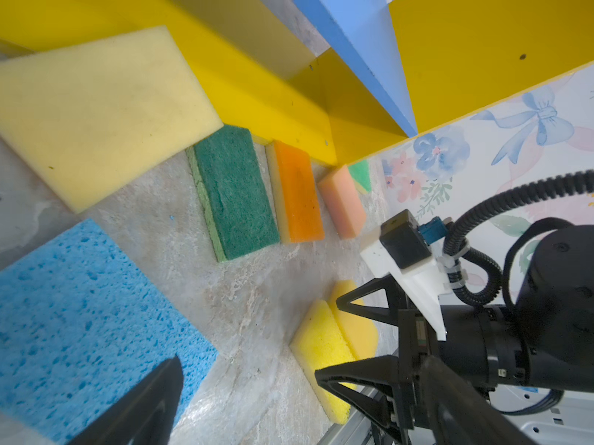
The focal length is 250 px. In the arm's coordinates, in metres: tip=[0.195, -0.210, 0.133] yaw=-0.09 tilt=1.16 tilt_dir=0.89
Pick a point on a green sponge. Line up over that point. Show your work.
Green sponge: at (221, 158)
Spot straight below the gripper: (162, 361)
Gap right in the picture ≈ 0.018 m
Gap up in the picture ≈ 0.151 m
Picture right, in the arm's axes = (cos(yaw), sin(yaw)) = (cos(-0.09), sin(-0.09)) = (0.996, -0.090)
Picture up, in the arm's axes = (-sin(yaw), cos(yaw)) = (0.090, 0.996)
Move = gap right * picture right + gap up * picture up = 0.018 * (0.996, -0.090) + 0.151 * (0.090, 0.996) = (0.032, 0.149) m
New position = tip + move = (0.195, -0.210) + (0.032, 0.149) = (0.227, -0.061) m
Length of the move = sqrt(0.032^2 + 0.149^2) = 0.152 m
Lined up before the move (within 0.02 m)? 0.152 >= 0.02, so no
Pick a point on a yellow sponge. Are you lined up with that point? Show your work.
Yellow sponge: at (320, 349)
Spot straight below the gripper: (162, 361)
Gap right in the picture ≈ 0.174 m
Gap up in the picture ≈ 0.001 m
Picture right, in the arm's axes = (cos(yaw), sin(yaw)) = (cos(-0.09), sin(-0.09)) = (0.996, -0.090)
Picture up, in the arm's axes = (-sin(yaw), cos(yaw)) = (0.090, 0.996)
Move = gap right * picture right + gap up * picture up = 0.174 * (0.996, -0.090) + 0.001 * (0.090, 0.996) = (0.173, -0.015) m
New position = tip + move = (0.195, -0.210) + (0.173, -0.015) = (0.368, -0.225) m
Length of the move = sqrt(0.173^2 + (-0.015)^2) = 0.174 m
Lined up (within 0.02 m)? 0.174 >= 0.02, so no
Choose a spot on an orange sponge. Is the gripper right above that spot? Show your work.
Orange sponge: at (338, 189)
Spot straight below the gripper: (162, 361)
Gap right in the picture ≈ 0.214 m
Gap up in the picture ≈ 0.210 m
Picture right, in the arm's axes = (cos(yaw), sin(yaw)) = (cos(-0.09), sin(-0.09)) = (0.996, -0.090)
Picture up, in the arm's axes = (-sin(yaw), cos(yaw)) = (0.090, 0.996)
Move = gap right * picture right + gap up * picture up = 0.214 * (0.996, -0.090) + 0.210 * (0.090, 0.996) = (0.232, 0.190) m
New position = tip + move = (0.195, -0.210) + (0.232, 0.190) = (0.427, -0.020) m
Length of the move = sqrt(0.232^2 + 0.190^2) = 0.300 m
Lined up (within 0.02 m)? 0.300 >= 0.02, so no
